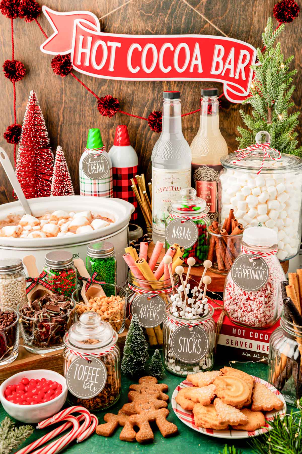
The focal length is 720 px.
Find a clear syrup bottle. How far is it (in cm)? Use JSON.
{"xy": [169, 163], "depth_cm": 153.2}
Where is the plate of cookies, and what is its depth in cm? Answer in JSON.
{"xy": [227, 403], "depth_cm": 109.4}
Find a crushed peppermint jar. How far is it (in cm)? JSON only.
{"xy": [255, 281], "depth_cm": 124.7}
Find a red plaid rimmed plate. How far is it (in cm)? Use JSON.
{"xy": [225, 433], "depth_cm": 107.6}
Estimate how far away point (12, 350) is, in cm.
120.9
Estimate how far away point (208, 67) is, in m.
1.623
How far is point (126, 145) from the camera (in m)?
1.690
